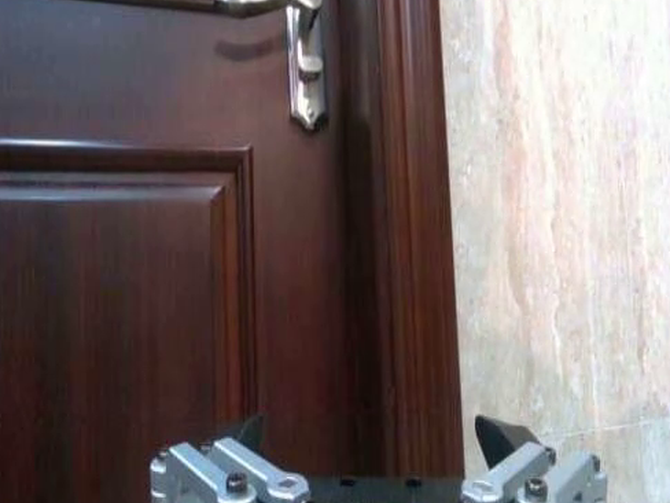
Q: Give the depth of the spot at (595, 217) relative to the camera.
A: I'd say 19.7 inches.
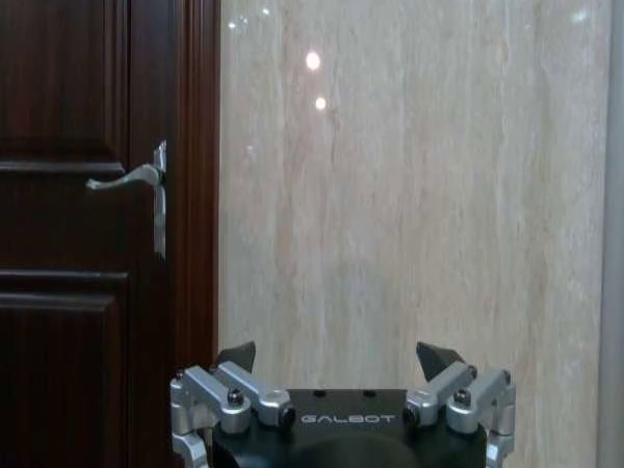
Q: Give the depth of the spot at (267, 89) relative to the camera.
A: I'd say 17.4 inches.
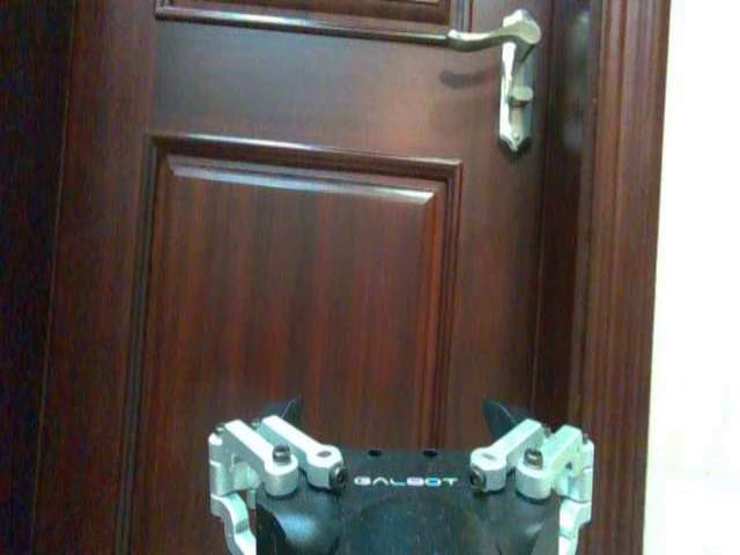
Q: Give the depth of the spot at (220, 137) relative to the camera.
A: I'd say 20.4 inches.
